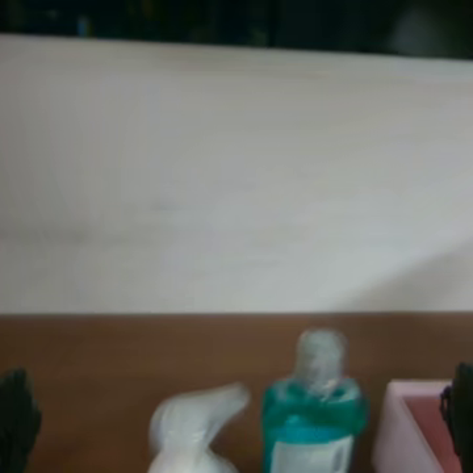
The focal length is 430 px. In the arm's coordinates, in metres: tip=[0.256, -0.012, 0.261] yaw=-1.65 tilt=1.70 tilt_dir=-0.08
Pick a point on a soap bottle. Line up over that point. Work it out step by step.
Soap bottle: pixel (315, 405)
Going straight down, the gripper lands: below the image
Offset right in the image ≈ 0.058 m
Offset up in the image ≈ 0.162 m
Image right, in the arm's axes = (cos(yaw), sin(yaw)) = (cos(-1.65), sin(-1.65)) = (-0.079, -0.997)
Image up, in the arm's axes = (-sin(yaw), cos(yaw)) = (0.997, -0.079)
Move = offset right × image right + offset up × image up = 0.058 × (-0.079, -0.997) + 0.162 × (0.997, -0.079) = (0.157, -0.071) m
Goal = tip + move = (0.256, -0.012) + (0.157, -0.071) = (0.413, -0.083) m
Distance to move = √(0.157² + (-0.071)²) = 0.172 m
Lined up to begin with (within 0.02 m)? 0.172 ≥ 0.02, so no
